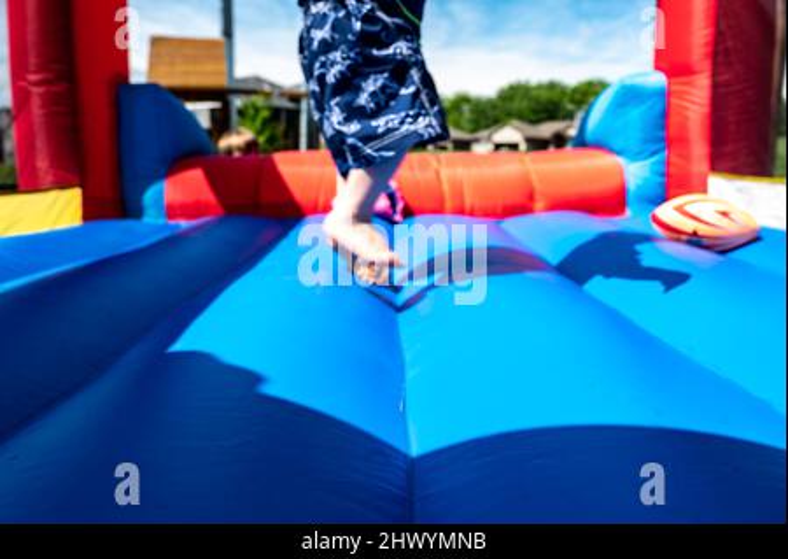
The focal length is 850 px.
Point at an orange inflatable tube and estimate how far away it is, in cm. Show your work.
Position in the image: (414, 181)
Edge pixels: (168, 188), (624, 181)
Apparent size = √((624 - 168)² + (188 - 181)²) = 456 px
Real size ≈ 160.0 cm
Distance from the camera = focal length × real size / apparent size = 850 × 160.0 / 456 = 298.2 cm
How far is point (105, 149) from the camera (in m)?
2.958
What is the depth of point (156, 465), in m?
1.277
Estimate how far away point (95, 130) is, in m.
2.918
